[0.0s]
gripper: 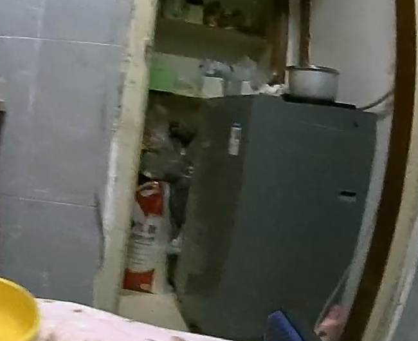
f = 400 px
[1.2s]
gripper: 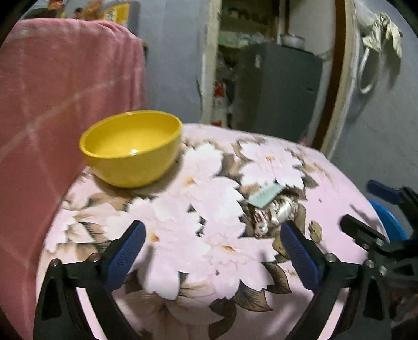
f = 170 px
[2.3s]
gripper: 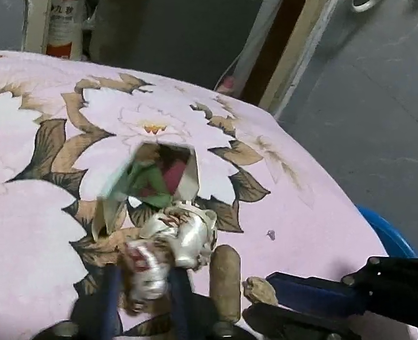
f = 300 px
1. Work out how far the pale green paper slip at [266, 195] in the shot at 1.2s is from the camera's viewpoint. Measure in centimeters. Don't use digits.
Seventeen centimetres.
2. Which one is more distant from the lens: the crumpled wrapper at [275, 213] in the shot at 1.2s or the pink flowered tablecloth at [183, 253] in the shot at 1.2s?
The crumpled wrapper.
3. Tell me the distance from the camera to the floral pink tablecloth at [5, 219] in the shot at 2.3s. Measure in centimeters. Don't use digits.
Eleven centimetres.
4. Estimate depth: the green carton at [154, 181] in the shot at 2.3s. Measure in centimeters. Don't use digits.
Fifteen centimetres.
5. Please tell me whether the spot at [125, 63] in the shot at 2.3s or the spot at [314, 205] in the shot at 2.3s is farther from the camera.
The spot at [125, 63] in the shot at 2.3s.
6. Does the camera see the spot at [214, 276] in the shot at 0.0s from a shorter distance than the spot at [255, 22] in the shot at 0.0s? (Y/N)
Y.
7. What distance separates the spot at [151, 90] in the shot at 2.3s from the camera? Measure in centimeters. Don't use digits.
Twenty-two centimetres.
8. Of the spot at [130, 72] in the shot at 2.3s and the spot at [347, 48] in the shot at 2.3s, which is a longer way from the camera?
The spot at [347, 48] in the shot at 2.3s.
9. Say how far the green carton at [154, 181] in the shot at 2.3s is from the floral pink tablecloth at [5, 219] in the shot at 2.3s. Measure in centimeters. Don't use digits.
Eight centimetres.
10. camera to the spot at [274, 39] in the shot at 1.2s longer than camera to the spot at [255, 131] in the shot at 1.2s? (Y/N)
Y.
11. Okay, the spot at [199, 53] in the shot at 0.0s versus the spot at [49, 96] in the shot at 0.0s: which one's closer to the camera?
The spot at [49, 96] in the shot at 0.0s.
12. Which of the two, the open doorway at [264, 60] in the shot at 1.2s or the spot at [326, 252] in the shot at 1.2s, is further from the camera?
The open doorway at [264, 60] in the shot at 1.2s.
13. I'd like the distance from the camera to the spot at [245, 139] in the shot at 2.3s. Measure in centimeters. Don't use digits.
Twenty-two centimetres.
